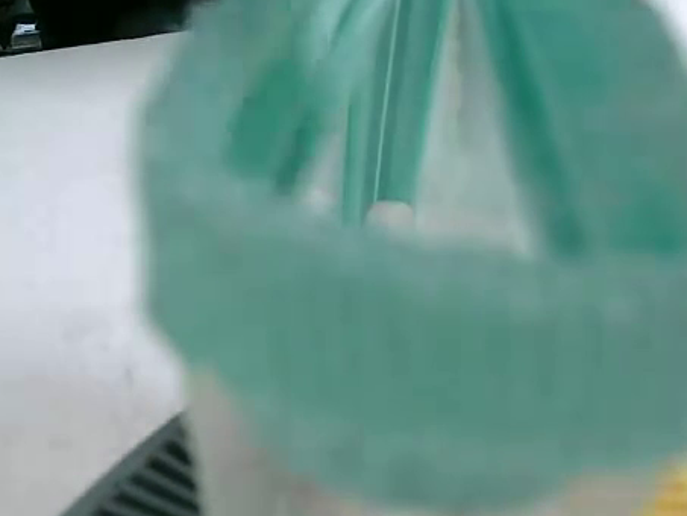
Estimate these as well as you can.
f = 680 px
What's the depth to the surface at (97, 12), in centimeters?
60.4

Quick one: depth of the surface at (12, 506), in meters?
0.242

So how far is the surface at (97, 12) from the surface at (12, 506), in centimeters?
48.5

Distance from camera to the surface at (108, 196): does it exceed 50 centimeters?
No.

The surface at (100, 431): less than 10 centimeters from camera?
No.

